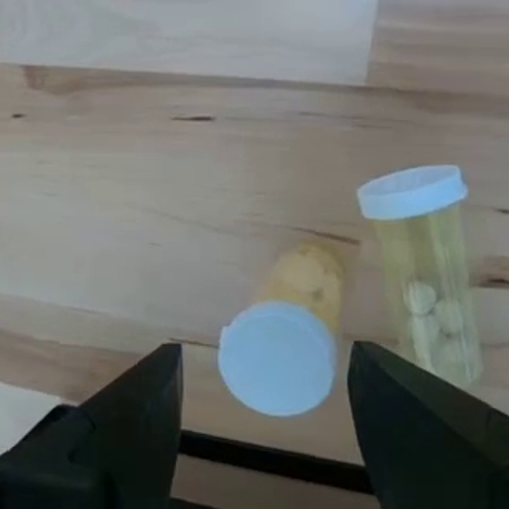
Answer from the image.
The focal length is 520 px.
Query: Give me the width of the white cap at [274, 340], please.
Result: 26 mm.
